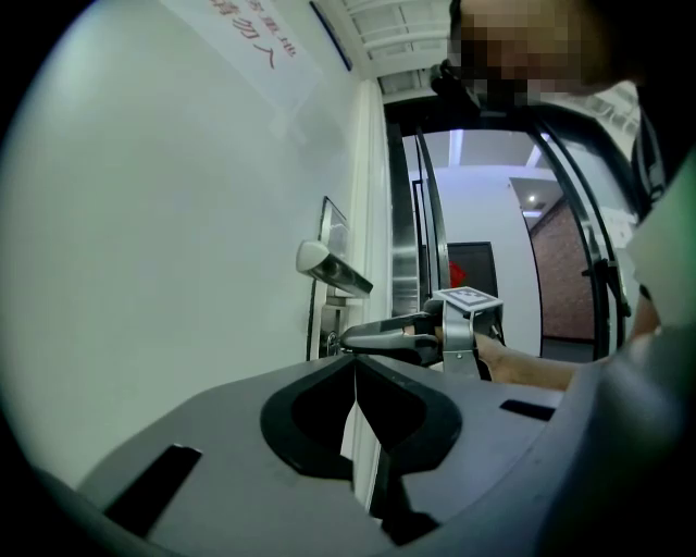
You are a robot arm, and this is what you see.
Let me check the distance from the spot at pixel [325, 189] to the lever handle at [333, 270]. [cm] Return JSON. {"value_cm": 17.4}
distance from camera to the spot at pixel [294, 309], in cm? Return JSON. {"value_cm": 16.7}
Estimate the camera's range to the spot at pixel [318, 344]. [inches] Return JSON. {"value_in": 7.2}
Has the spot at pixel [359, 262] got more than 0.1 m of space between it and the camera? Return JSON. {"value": true}
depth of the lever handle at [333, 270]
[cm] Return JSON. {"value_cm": 10.4}
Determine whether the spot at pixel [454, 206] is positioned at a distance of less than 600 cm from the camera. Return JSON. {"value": true}
